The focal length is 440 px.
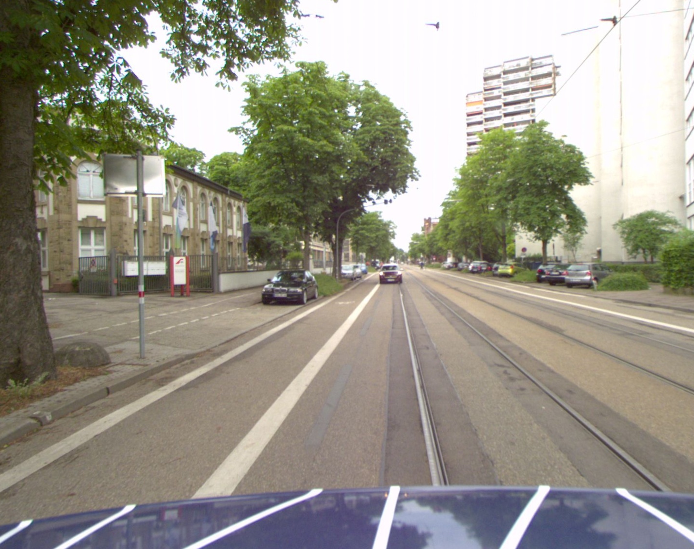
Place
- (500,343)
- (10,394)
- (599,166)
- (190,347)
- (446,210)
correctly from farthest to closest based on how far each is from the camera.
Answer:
(446,210) → (599,166) → (190,347) → (500,343) → (10,394)

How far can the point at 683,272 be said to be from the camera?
16.0 metres

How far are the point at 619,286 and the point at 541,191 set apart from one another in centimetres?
1245

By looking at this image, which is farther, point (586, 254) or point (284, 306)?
point (586, 254)

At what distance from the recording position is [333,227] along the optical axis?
35.1 meters

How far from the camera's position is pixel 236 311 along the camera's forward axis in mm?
16193

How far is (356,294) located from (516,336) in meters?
14.6

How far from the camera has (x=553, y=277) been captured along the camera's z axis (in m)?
25.8

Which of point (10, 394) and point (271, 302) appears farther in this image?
point (271, 302)

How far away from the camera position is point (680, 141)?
28889 mm

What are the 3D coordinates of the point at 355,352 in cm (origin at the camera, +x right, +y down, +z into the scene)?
(22, 146, 839)

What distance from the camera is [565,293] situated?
2191cm

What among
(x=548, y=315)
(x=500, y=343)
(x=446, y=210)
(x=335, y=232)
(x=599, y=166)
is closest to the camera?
(x=500, y=343)

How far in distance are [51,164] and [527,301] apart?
16.6 meters

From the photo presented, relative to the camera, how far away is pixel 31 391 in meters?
5.73

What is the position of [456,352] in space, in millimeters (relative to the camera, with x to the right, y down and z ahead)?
(2054, 1440, 8002)

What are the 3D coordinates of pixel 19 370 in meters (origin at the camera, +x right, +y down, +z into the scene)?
(-3.77, 1.11, 5.66)

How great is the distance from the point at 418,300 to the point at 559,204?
75.7 feet

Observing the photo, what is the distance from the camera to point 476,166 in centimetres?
4430

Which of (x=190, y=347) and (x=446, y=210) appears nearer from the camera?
(x=190, y=347)

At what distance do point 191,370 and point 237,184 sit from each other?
155 ft

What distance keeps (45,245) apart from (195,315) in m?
15.2

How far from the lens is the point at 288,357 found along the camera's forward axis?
830 cm
